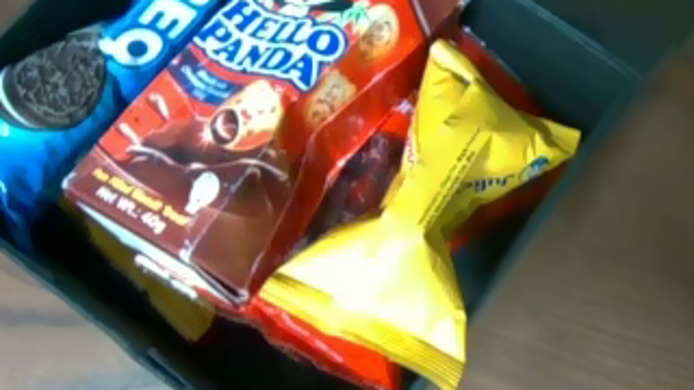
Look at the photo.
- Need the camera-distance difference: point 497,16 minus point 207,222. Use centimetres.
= 4.5
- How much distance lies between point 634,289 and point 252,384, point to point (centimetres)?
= 17.1
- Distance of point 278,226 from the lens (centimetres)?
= 22.8
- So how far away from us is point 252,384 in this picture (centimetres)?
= 30.3
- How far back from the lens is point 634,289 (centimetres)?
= 30.1
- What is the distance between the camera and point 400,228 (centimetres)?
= 21.4
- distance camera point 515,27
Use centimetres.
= 26.1
